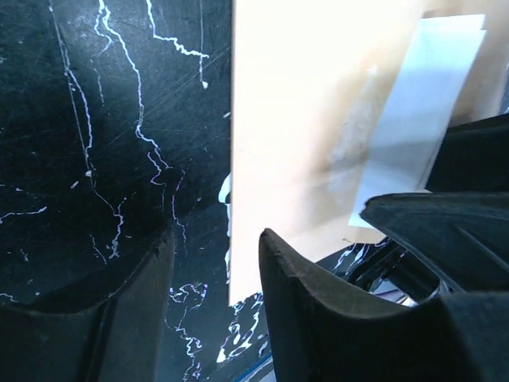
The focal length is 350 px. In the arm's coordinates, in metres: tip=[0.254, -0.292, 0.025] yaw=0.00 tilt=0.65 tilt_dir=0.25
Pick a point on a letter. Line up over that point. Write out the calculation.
Letter: at (421, 106)
Spot straight below the gripper: (197, 215)
Gap right in the image ≈ 0.130 m
Gap up in the image ≈ 0.022 m
Image right, in the arm's axes = (cos(yaw), sin(yaw)) = (cos(0.00), sin(0.00)) = (1.000, 0.000)
Image up, in the arm's axes = (-sin(yaw), cos(yaw)) = (0.000, 1.000)
Move = gap right * image right + gap up * image up = 0.130 * (1.000, 0.000) + 0.022 * (0.000, 1.000) = (0.130, 0.022) m
Target = tip + move = (0.254, -0.292) + (0.130, 0.022) = (0.384, -0.270) m
Distance to move = sqrt(0.130^2 + 0.022^2) = 0.132 m
Lined up to begin with (within 0.02 m)? 0.132 >= 0.02, so no
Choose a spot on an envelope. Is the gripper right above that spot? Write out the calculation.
Envelope: at (296, 114)
Spot straight below the gripper: (197, 215)
Gap right in the image ≈ 0.052 m
Gap up in the image ≈ 0.035 m
Image right, in the arm's axes = (cos(yaw), sin(yaw)) = (cos(0.00), sin(0.00)) = (1.000, 0.000)
Image up, in the arm's axes = (-sin(yaw), cos(yaw)) = (0.000, 1.000)
Move = gap right * image right + gap up * image up = 0.052 * (1.000, 0.000) + 0.035 * (0.000, 1.000) = (0.052, 0.035) m
Target = tip + move = (0.254, -0.292) + (0.052, 0.035) = (0.306, -0.257) m
Distance to move = sqrt(0.052^2 + 0.035^2) = 0.063 m
Lined up (within 0.02 m)? 0.063 >= 0.02, so no
